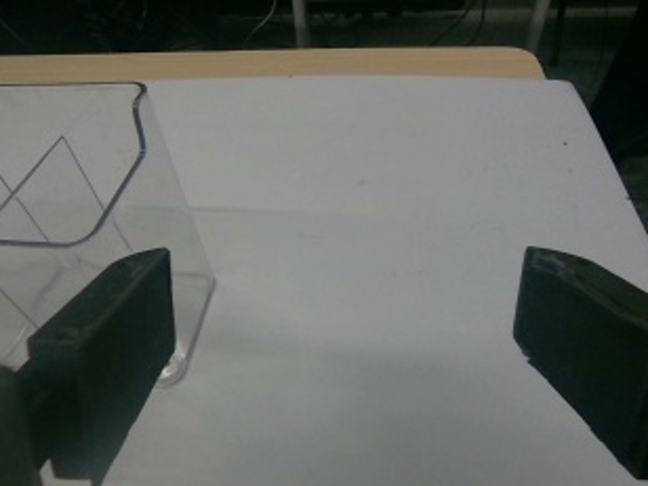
[request] Give me the range from the camera to the surface at [62, 120]. Roughly is fine. Reply in plain English.
[reply] The range from the camera to the surface at [62, 120] is 7 inches.
[request] Tell me the distance between the camera and the organizer at [15, 224]. Roughly is fine. Reply in plain English.
[reply] The organizer at [15, 224] has a depth from the camera of 8 inches.
[request] distance camera the surface at [373, 402]
Roughly is fine. Reply in plain English.
[reply] The depth of the surface at [373, 402] is 7 inches.
[request] Report the depth value at the surface at [85, 114]. Roughly is fine. Reply in plain English.
[reply] Looking through the camera, the surface at [85, 114] is about 6 inches away.
[request] Check which of the surface at [383, 390] and the surface at [634, 146] is farther from the camera. Reply in plain English.
[reply] Of the surface at [383, 390] and the surface at [634, 146], the one sitting further away is the surface at [634, 146].
[request] Between the surface at [373, 402] and the organizer at [15, 224], what's the distance? Roughly is fine. Reply in plain English.
[reply] The vector from the surface at [373, 402] to the organizer at [15, 224] has a length of 7 inches.
[request] What's farther from the viewpoint: the surface at [379, 17] or the surface at [26, 36]? Reply in plain English.
[reply] Of the surface at [379, 17] and the surface at [26, 36], the camera is farther from the surface at [379, 17].
